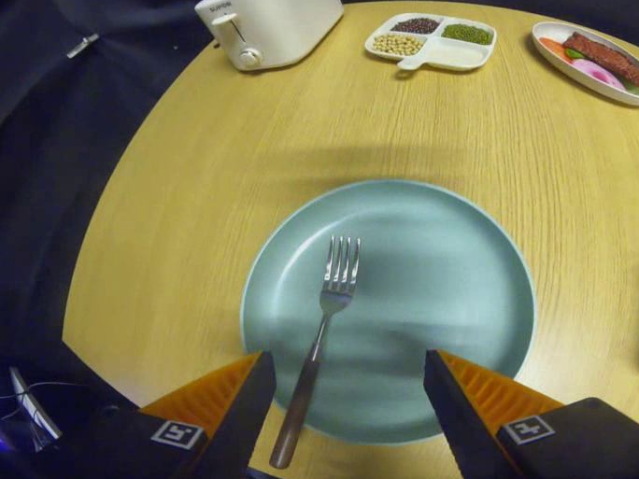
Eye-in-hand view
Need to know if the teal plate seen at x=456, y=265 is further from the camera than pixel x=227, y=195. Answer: no
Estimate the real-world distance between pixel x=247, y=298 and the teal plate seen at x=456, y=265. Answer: approximately 151 millimeters
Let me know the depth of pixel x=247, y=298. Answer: approximately 214 millimeters
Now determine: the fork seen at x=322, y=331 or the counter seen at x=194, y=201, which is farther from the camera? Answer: the counter
